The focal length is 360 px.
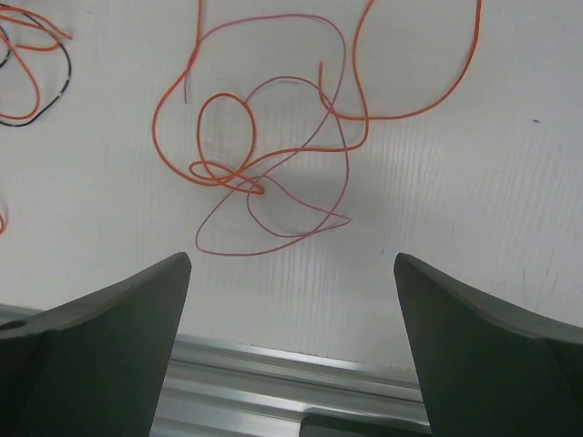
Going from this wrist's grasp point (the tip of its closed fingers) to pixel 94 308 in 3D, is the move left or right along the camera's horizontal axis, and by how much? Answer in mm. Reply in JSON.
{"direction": "left", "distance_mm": 48}

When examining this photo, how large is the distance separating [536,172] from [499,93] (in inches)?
2.13

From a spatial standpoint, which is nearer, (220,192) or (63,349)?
(63,349)

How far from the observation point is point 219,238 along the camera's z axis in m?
0.25

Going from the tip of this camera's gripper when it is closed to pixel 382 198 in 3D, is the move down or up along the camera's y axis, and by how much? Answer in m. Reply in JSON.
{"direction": "up", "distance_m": 0.034}

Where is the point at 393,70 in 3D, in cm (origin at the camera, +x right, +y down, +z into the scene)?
(6.2, -9.4, 21.7)

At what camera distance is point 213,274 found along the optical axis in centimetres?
26.0

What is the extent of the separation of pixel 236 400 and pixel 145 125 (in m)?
0.22

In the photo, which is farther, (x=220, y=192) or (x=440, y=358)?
(x=220, y=192)

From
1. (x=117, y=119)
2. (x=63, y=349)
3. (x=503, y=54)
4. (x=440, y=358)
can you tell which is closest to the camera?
(x=63, y=349)

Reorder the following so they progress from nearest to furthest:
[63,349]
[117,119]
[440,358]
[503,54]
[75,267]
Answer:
[63,349]
[440,358]
[503,54]
[117,119]
[75,267]

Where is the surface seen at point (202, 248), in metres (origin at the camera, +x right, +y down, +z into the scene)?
(-0.065, 0.018, 0.257)

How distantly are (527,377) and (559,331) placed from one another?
1.3 centimetres

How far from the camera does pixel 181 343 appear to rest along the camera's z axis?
0.909ft

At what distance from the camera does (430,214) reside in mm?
231

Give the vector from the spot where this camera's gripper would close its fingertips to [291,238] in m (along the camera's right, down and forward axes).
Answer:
(0.001, -0.007, 0.097)

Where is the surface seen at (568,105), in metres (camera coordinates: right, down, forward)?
(0.163, -0.070, 0.208)

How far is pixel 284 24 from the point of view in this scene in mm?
220

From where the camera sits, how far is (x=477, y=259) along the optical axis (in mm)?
233

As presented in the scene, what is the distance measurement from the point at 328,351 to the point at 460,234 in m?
0.12

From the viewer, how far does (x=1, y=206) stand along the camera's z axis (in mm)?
272

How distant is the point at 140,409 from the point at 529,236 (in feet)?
0.77

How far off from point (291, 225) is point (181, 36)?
143 mm

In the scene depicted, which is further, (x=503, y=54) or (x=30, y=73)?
(x=30, y=73)

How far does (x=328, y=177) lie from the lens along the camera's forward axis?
0.23 meters

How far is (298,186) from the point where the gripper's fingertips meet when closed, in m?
0.10

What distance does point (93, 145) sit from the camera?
0.25 m
